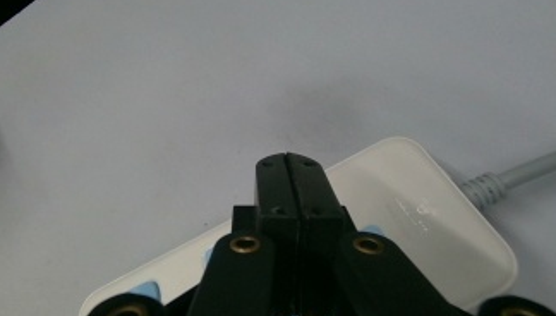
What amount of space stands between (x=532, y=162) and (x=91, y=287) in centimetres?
21.9

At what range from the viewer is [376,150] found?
0.522 ft

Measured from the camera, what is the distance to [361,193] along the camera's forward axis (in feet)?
0.49

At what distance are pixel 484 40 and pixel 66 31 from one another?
362mm

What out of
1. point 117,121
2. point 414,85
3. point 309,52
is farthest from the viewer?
point 117,121

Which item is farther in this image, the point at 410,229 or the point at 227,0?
the point at 227,0

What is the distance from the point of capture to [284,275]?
79 millimetres

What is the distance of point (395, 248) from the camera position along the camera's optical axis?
0.07 m

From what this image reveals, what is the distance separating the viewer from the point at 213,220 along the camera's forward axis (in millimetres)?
197

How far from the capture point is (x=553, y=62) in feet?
0.62

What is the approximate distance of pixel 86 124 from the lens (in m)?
0.27

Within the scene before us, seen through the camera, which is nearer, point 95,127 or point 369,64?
point 369,64

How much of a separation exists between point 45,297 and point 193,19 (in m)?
0.23

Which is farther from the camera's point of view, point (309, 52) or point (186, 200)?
point (309, 52)

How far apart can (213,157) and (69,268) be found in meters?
0.11

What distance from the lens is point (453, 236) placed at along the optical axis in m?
0.13

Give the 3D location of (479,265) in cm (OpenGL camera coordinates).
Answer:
(6.5, -3.5, -12.7)

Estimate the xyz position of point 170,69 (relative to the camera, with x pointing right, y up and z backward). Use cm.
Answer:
(-8.1, 6.7, -27.5)

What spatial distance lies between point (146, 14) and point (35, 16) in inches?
6.91

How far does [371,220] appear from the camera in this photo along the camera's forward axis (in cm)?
14.3

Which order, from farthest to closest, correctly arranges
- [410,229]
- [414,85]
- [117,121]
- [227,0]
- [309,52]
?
[227,0], [117,121], [309,52], [414,85], [410,229]

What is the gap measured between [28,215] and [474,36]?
0.30m

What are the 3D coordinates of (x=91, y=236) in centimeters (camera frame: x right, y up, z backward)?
(-11.2, -4.7, -21.5)
